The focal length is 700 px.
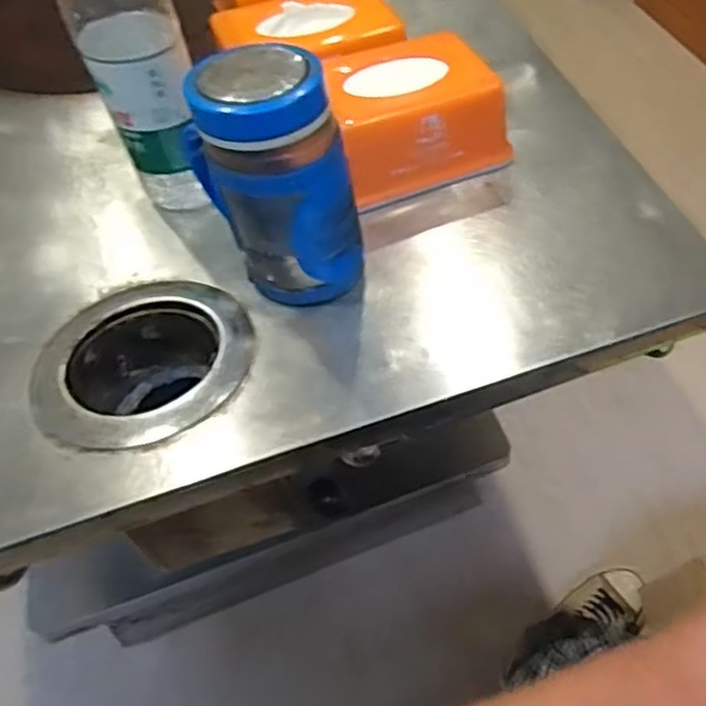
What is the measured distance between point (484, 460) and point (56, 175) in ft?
1.940

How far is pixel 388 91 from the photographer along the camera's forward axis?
539 millimetres

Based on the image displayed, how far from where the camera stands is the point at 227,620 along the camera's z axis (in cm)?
110.9

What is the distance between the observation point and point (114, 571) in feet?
3.148

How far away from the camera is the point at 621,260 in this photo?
0.482 m

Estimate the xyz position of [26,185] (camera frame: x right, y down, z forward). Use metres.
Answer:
(-0.254, -0.141, 0.659)

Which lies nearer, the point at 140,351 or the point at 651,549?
the point at 140,351

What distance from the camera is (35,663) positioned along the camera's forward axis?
111.0cm

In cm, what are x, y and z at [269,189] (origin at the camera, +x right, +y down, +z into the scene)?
(-4.4, -9.7, 43.5)

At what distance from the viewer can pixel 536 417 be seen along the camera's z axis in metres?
1.175

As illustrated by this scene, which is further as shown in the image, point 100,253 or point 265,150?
point 100,253

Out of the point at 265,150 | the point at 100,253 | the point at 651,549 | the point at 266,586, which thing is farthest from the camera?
the point at 266,586

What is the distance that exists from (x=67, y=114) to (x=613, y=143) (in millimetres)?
501

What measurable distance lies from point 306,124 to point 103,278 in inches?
8.65

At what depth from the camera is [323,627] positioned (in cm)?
107.5

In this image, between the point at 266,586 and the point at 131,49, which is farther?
the point at 266,586

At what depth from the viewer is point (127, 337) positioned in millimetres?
553

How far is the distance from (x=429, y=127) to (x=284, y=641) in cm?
81.4

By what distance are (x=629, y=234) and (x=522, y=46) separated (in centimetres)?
32.8

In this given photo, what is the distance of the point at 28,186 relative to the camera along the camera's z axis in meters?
0.659

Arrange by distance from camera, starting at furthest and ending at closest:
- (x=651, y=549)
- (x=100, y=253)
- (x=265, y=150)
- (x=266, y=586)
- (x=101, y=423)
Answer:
(x=266, y=586)
(x=651, y=549)
(x=100, y=253)
(x=101, y=423)
(x=265, y=150)

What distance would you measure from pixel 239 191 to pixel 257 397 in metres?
0.127

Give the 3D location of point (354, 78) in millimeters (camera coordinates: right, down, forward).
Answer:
(6, -211, 545)
